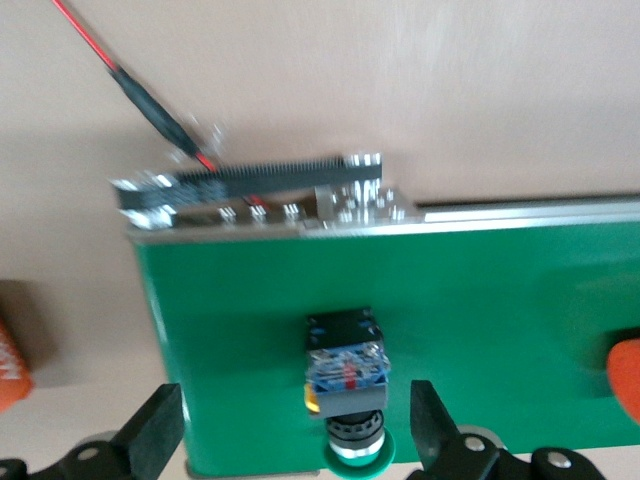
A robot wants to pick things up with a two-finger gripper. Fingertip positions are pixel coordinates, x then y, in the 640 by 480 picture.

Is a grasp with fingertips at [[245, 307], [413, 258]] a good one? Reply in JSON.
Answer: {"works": false, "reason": "misses"}

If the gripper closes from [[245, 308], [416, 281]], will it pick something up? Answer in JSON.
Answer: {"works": false, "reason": "misses"}

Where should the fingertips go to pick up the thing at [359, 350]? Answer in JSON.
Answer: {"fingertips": [[283, 361], [402, 357]]}

